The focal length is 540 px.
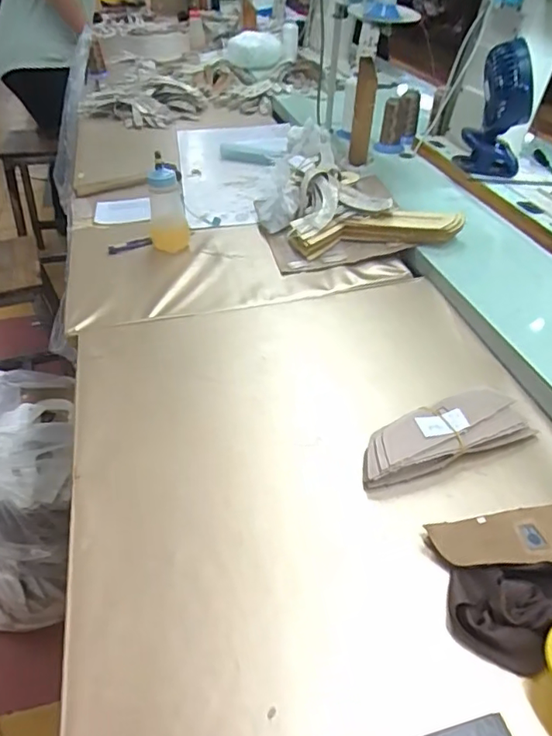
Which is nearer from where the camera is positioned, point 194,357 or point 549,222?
point 194,357

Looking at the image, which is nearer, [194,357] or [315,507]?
[315,507]

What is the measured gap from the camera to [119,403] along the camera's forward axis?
633 mm

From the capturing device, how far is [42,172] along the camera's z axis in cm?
205.4

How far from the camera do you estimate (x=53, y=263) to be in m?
2.100

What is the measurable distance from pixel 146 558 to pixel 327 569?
6.35 inches

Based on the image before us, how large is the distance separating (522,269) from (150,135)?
1.056 metres

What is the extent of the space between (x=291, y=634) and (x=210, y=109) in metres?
1.486

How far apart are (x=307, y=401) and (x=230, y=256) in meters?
0.359

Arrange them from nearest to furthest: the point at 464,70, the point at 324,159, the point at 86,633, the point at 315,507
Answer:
the point at 86,633 → the point at 315,507 → the point at 324,159 → the point at 464,70

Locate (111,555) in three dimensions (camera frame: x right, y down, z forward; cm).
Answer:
(-14.9, 16.9, 49.0)

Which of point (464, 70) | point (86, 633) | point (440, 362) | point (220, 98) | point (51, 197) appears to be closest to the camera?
point (86, 633)

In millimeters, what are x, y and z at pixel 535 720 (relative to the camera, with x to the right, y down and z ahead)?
(190, 258, 399)

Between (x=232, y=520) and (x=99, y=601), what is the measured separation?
0.434 ft

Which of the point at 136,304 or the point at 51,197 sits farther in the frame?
the point at 51,197

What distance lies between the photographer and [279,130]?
1.329m

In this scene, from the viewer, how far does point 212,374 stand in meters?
0.670

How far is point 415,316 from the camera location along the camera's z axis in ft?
2.476

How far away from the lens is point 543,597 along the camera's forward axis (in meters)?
0.441

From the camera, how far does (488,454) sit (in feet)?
1.863

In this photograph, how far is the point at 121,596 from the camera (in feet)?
1.517

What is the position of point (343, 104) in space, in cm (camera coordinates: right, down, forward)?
(17.3, -68.1, 140.2)

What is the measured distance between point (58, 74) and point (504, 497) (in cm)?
184.0
